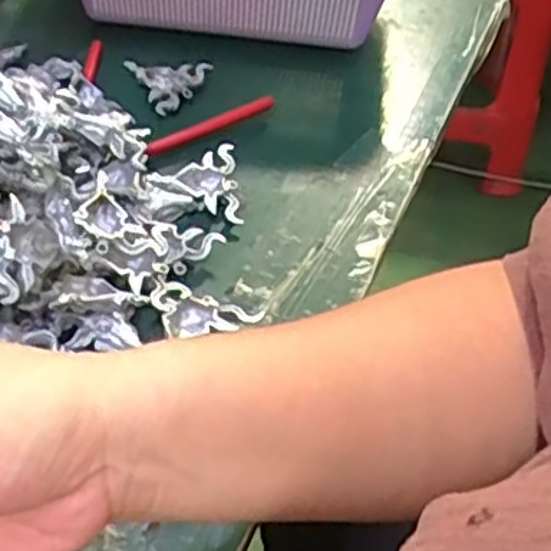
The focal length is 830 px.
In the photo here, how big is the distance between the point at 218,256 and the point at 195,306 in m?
0.043

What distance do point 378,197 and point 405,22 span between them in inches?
8.81

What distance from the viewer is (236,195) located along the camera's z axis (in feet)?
1.627

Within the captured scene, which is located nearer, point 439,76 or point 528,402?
point 528,402

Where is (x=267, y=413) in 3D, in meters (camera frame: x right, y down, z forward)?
(-0.003, 0.045, 0.275)

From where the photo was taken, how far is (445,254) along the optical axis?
1.491m

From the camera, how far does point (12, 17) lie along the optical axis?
615 mm

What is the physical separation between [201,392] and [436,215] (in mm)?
1280

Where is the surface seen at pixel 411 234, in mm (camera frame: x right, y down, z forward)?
(232, -71, 1457)

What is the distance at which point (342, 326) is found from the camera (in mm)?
308

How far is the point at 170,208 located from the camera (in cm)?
48.0

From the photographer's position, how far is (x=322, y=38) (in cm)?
59.9

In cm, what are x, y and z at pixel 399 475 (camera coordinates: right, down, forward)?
(4.3, 7.0, 30.4)

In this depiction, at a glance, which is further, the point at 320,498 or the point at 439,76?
the point at 439,76

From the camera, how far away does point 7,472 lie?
22.5 centimetres

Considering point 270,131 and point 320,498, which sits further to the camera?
point 270,131

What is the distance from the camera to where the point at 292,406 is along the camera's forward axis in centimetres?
27.9

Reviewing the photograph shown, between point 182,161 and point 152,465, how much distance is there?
0.274 metres

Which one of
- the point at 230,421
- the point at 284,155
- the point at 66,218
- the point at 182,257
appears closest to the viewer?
the point at 230,421

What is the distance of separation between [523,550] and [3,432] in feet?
0.439

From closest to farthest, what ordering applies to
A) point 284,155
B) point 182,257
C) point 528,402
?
point 528,402 < point 182,257 < point 284,155

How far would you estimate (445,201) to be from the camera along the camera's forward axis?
60.08 inches

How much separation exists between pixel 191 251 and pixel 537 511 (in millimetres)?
282
